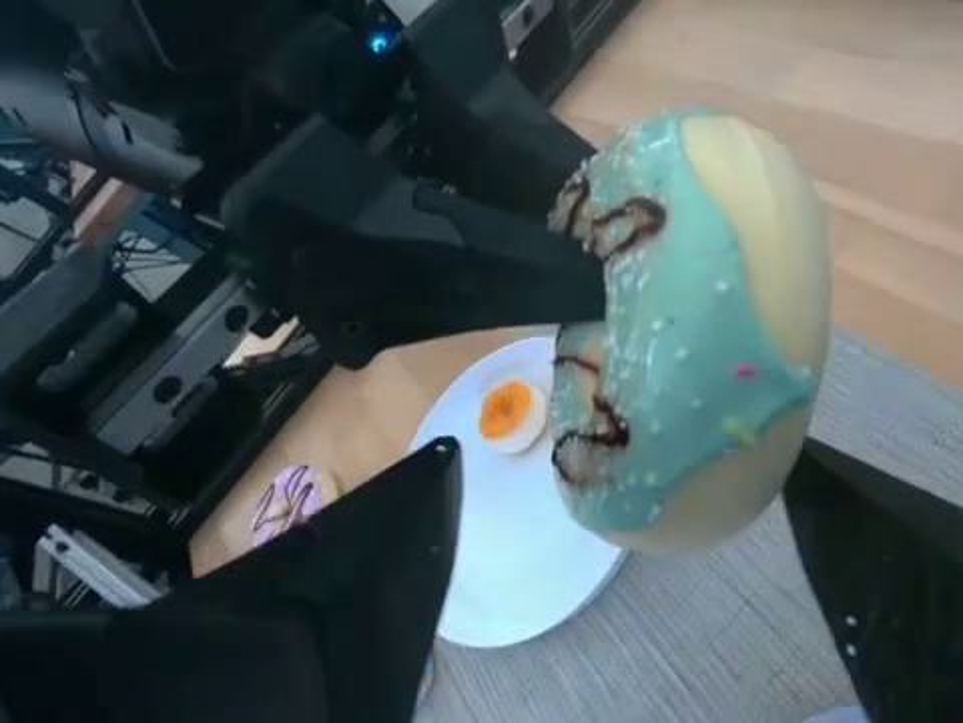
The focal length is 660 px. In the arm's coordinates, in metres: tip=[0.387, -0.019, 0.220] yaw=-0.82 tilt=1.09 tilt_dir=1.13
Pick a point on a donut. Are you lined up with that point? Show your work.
Donut: at (707, 302)
Spot straight below the gripper: (639, 476)
Error right in the picture ≈ 0.022 m
Error up in the picture ≈ 0.015 m
Picture right, in the arm's axes = (cos(yaw), sin(yaw)) = (cos(-0.82), sin(-0.82)) = (0.682, -0.731)
Picture up, in the arm's axes = (-sin(yaw), cos(yaw)) = (0.731, 0.682)
Move = error right * picture right + error up * picture up = 0.022 * (0.682, -0.731) + 0.015 * (0.731, 0.682) = (0.026, -0.006) m
New position = tip + move = (0.387, -0.019) + (0.026, -0.006) = (0.413, -0.025) m
Distance to move = sqrt(0.026^2 + (-0.006)^2) = 0.027 m
Lined up (within 0.02 m)? 0.027 >= 0.02, so no
